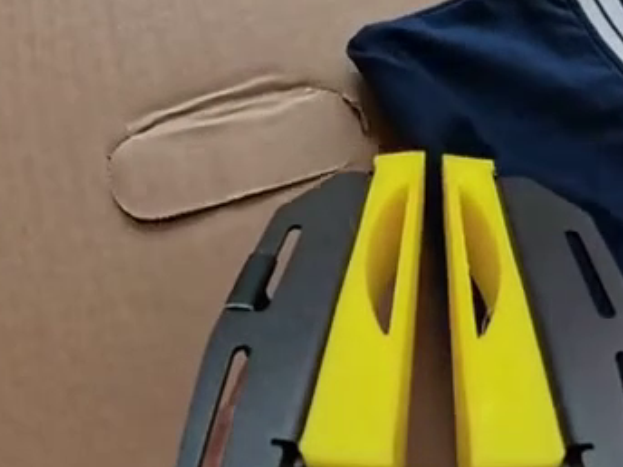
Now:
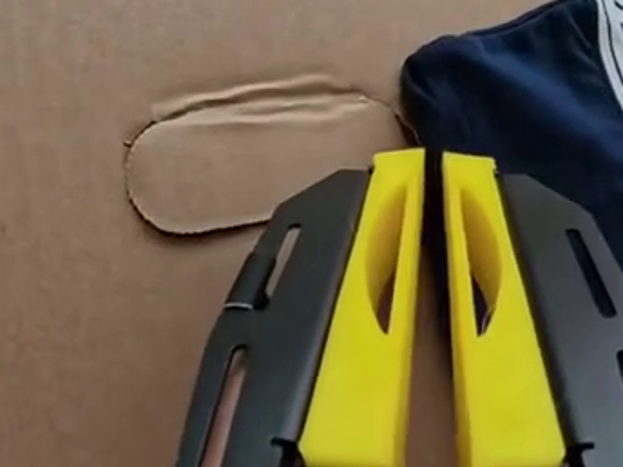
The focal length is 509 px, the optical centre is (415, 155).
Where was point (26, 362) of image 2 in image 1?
[44, 329]
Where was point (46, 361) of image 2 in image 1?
[58, 327]
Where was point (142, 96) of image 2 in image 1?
[118, 119]
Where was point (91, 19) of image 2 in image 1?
[76, 69]
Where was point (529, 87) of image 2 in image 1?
[486, 49]
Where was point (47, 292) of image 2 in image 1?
[57, 274]
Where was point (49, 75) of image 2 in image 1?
[50, 115]
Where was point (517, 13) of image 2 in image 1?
out of view
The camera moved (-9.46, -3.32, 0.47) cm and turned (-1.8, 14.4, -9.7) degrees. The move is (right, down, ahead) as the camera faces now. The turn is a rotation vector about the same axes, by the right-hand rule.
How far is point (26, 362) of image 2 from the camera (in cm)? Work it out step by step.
In image 1: (44, 329)
Lens distortion: too large to triangulate
Depth ~ 14.7 cm
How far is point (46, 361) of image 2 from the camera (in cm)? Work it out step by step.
In image 1: (58, 327)
Lens distortion: too large to triangulate
Depth ~ 15.2 cm
